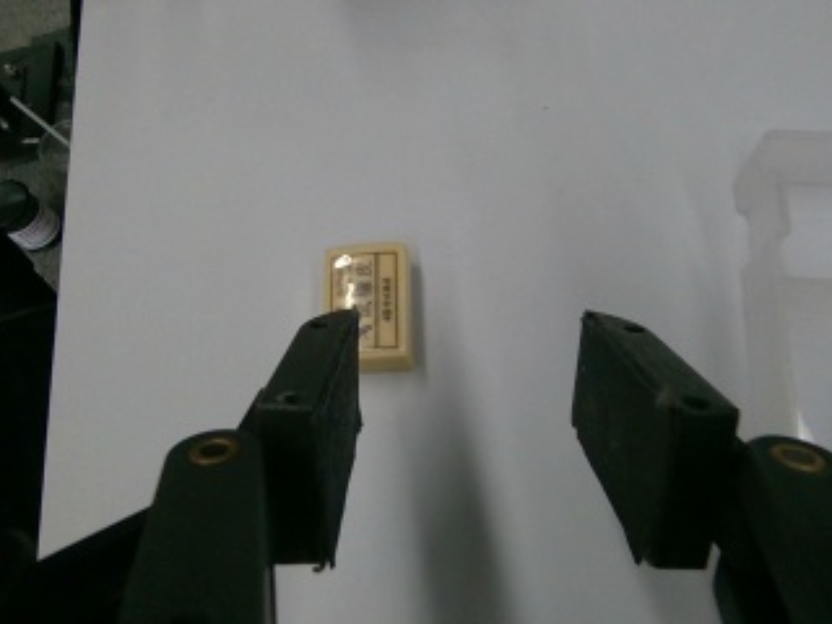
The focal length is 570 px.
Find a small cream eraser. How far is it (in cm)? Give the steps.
Position in the image: (365, 287)
Opposite edges: (365, 246), (369, 370)
Size in pixels = sqrt((369 - 365)^2 + (370 - 246)^2) = 124 px
Physical size: about 3.4 cm
Depth = focal length * physical size / size in pixels = 570 * 3.4 / 124 = 15.6 cm
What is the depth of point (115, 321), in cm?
17.0
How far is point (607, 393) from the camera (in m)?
0.088
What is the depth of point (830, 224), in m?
0.153
